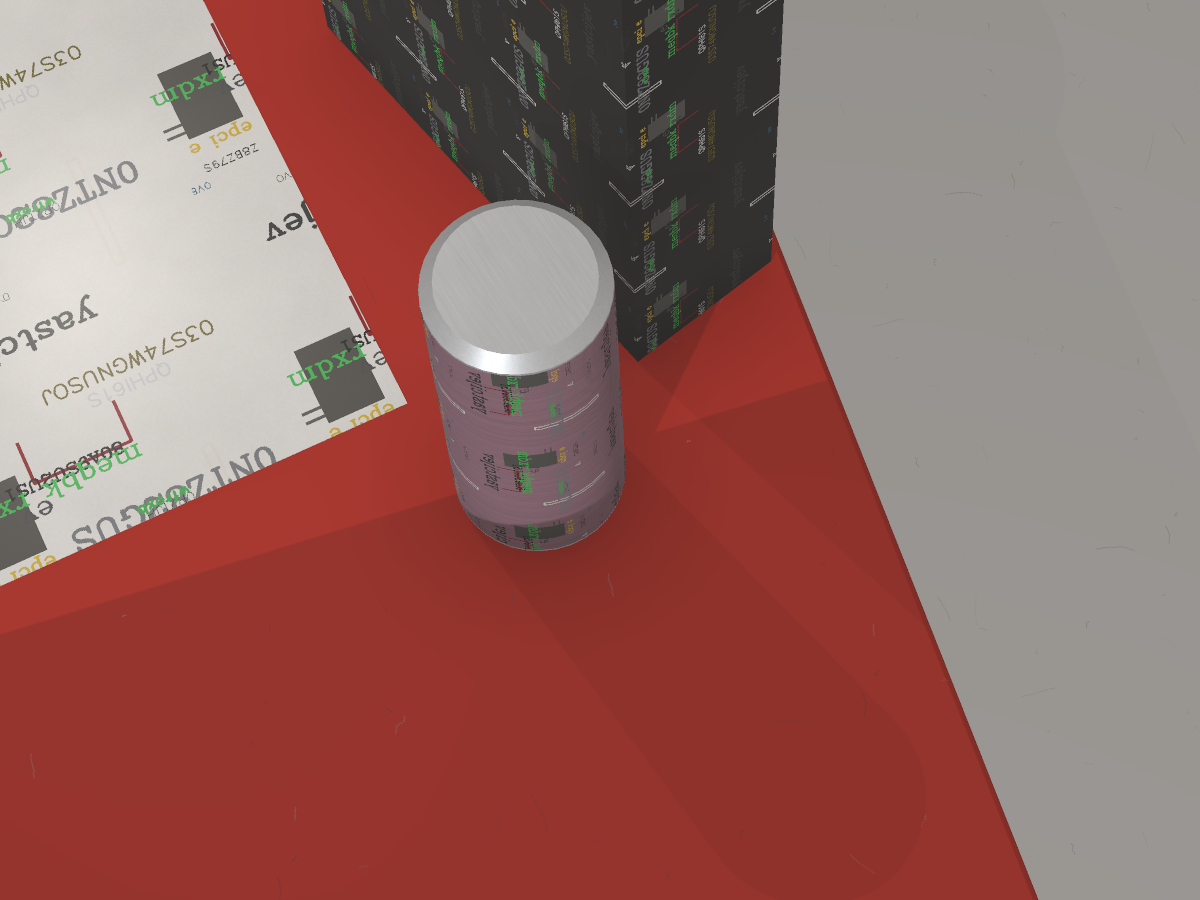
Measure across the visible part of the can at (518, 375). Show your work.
Real size ≈ 5.2 cm
Edge pixels: (434, 381), (619, 369)
Apparent size = √((619 − 434)² + (381 − 369)²) = 185 px
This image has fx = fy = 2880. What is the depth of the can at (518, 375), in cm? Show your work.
Depth = focal length × real size ÷ apparent size = 2880 × 5.2 ÷ 185 = 81.0 cm
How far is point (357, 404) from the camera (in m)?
0.91
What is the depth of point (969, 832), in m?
0.85
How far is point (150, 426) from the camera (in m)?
0.91
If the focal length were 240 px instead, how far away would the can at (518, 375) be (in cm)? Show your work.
Depth = focal length × real size ÷ apparent size = 240 × 5.2 ÷ 185 = 6.7 cm
